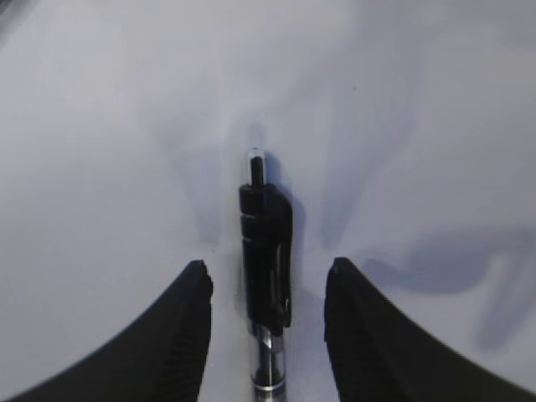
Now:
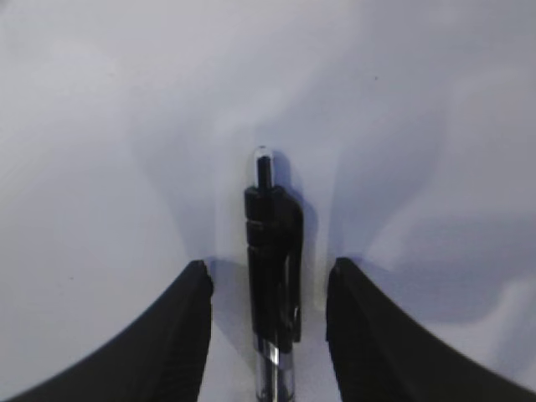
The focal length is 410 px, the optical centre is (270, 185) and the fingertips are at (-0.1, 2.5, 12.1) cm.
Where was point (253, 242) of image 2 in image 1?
[247, 234]
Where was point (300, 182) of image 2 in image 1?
[289, 180]
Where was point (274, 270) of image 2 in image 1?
[267, 260]
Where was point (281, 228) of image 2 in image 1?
[273, 221]
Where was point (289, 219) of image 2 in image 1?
[280, 213]
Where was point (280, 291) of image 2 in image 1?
[272, 279]
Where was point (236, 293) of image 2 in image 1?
[232, 281]
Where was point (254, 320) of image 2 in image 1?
[248, 307]
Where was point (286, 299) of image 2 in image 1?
[277, 287]
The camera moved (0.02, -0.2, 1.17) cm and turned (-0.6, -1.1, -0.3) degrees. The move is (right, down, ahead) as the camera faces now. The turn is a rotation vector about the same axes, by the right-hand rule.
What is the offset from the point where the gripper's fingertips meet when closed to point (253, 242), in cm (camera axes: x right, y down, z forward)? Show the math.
Match in image 1: (247, 234)
Lens distortion: small
Without the rotation = (247, 234) rotated by (0.6, 1.1, 0.3) degrees = (255, 230)
Shift in y = 230 - 242 = -12 px
Pixels from centre = 230 - 185 = 45 px
Depth = (focal length * move down - pixels from centre * move ahead) / shift = (410 * (-0.2) - 45 * 1.17) / (-12) = (-82 - 52.65) / (-12) = -134.65 / (-12) = 11.2 cm
Right of the camera = (x - centre x) * depth / focal length = (253 - 270) * 11.2 / 410 = -0.5 cm
Down from the camera = (y - centre y) * depth / focal length = (242 - 185) * 11.2 / 410 = 1.6 cm
Offset = (right, down, depth) - fingertips = (-0.5, 1.6, 11.2) - (-0.1, 2.5, 12.1) = (-0.4, -0.9, -0.9) cm
Between the fingers? maybe
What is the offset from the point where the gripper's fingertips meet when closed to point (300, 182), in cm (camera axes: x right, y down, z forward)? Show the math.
Match in image 1: (289, 180)
Lens distortion: small
Without the rotation = (289, 180) rotated by (0.6, 1.1, 0.3) degrees = (297, 176)
Shift in y = 176 - 182 = -6 px, too small to triangulate
Depth ~ 11.7 cm
Right of the camera = (x - centre x) * depth / focal length = (300 - 270) * 11.7 / 410 = 0.9 cm
Down from the camera = (y - centre y) * depth / focal length = (182 - 185) * 11.7 / 410 = -0.1 cm
Offset = (right, down, depth) - fingertips = (0.9, -0.1, 11.7) - (-0.1, 2.5, 12.1) = (1.0, -2.6, -0.4) cm
Between the fingers? no
